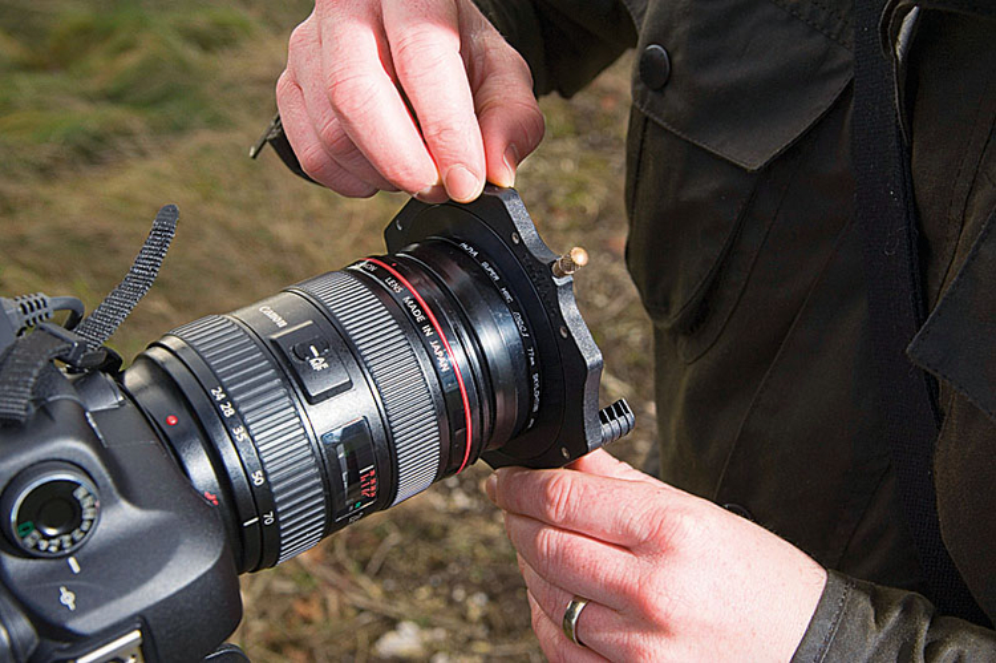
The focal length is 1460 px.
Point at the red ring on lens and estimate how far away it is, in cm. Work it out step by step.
Pixel: (446, 346)
Opposite edges: (375, 258), (468, 460)
Span in pixels = sqrt((468 - 375)^2 + (460 - 258)^2) = 222 px
Real span ≈ 7.8 cm
Distance from the camera = focal length * real span / span in pixels = 1460 * 7.8 / 222 = 51.3 cm
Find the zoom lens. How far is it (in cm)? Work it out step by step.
Pixel: (377, 381)
Opposite edges: (170, 445), (581, 322)
Span in pixels = sqrt((581 - 170)^2 + (445 - 322)^2) = 429 px
Real span ≈ 14.7 cm
Distance from the camera = focal length * real span / span in pixels = 1460 * 14.7 / 429 = 50.0 cm
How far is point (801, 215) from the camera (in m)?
0.505
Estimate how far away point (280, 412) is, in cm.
47.7
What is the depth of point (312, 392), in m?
0.482
